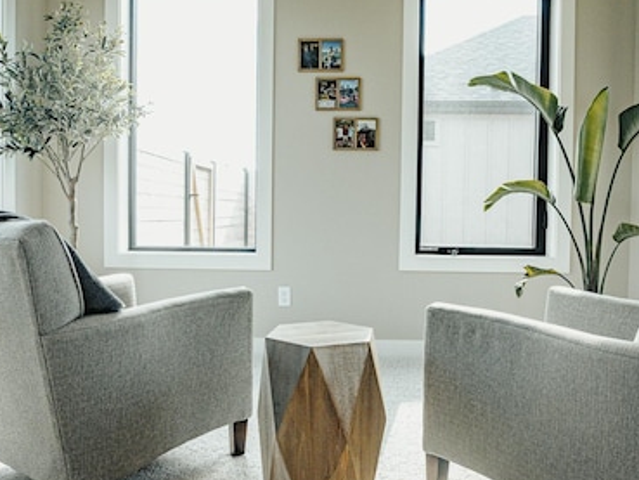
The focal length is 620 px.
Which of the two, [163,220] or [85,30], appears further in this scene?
[163,220]

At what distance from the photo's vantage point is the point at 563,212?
3524 millimetres

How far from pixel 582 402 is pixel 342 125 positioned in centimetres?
249

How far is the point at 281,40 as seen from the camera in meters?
3.63

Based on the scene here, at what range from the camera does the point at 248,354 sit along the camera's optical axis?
2158mm

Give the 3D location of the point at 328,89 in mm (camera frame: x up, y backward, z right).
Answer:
(871, -3607, 56)

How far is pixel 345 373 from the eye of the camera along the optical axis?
1.67 metres

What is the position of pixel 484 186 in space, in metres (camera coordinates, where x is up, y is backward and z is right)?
(0.33, -3.74, 1.01)

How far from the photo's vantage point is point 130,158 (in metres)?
3.89

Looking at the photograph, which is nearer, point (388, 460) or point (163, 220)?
point (388, 460)

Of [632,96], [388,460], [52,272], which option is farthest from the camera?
[632,96]

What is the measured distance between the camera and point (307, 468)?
1.66 m

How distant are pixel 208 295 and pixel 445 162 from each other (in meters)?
2.16

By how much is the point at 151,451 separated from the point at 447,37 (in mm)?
2894

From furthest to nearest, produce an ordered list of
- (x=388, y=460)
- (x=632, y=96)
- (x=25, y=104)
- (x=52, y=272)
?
(x=632, y=96) → (x=25, y=104) → (x=388, y=460) → (x=52, y=272)

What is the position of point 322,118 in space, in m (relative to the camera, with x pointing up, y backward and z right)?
(0.70, -3.63, 0.03)

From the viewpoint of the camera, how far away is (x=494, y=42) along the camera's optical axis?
3.70 m

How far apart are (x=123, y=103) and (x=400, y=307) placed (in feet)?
6.14

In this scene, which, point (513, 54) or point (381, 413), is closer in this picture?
point (381, 413)

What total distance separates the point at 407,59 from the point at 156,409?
98.5 inches

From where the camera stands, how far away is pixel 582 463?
4.60 ft

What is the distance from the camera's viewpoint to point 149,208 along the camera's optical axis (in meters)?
3.93

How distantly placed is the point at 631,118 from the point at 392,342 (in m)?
1.78
